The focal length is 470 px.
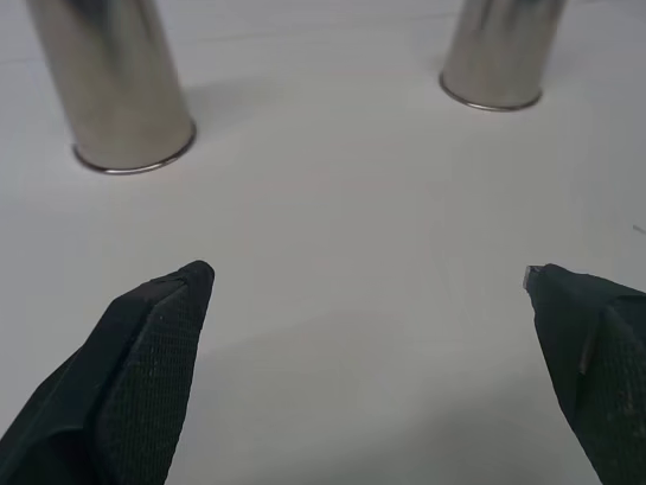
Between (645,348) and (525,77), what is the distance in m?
0.215

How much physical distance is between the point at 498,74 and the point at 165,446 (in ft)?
0.781

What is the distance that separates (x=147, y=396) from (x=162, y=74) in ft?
0.558

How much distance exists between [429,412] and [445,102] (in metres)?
0.191

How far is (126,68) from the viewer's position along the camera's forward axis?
0.190 meters

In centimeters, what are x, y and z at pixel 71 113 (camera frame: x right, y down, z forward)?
(-10.8, -5.6, 20.1)

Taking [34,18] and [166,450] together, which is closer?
[166,450]

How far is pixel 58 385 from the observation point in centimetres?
6.2

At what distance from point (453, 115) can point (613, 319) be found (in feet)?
0.651

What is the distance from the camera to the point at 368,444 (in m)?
0.117

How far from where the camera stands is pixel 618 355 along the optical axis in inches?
2.72

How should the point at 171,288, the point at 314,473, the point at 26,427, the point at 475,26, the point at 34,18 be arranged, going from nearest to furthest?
the point at 26,427 → the point at 171,288 → the point at 314,473 → the point at 34,18 → the point at 475,26

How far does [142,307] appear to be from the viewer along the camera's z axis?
0.244ft

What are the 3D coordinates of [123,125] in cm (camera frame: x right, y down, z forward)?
(-8.6, -5.1, 20.2)

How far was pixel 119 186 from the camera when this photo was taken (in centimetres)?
20.8

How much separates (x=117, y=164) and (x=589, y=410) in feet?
0.667

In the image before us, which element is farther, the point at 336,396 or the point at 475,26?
the point at 475,26

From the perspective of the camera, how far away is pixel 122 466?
63 mm

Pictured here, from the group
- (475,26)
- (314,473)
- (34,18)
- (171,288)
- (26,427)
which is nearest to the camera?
(26,427)

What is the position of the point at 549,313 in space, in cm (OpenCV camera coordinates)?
(4.4, 1.4, 9.0)

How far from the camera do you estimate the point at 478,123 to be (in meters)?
0.245

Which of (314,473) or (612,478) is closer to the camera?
(612,478)

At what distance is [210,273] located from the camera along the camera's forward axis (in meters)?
0.104
